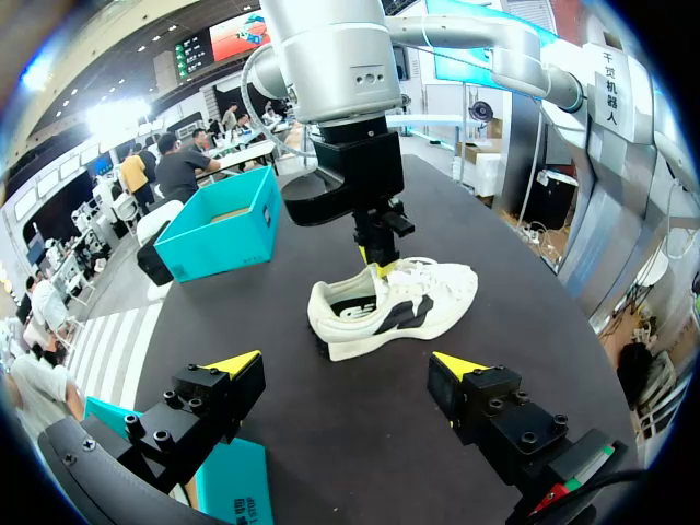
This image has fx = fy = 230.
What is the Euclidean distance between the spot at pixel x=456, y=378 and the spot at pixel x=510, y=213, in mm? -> Straight line: 2428 mm.
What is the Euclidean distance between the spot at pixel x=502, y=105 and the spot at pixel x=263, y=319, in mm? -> Straight line: 3635 mm.
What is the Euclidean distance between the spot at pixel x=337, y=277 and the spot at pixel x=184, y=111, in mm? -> Straight line: 7478 mm.
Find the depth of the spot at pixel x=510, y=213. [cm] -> 183.6 cm from the camera.
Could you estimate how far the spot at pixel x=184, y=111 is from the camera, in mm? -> It's about 4188 mm away.
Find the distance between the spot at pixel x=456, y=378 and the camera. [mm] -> Roughly 76 mm from the viewpoint.
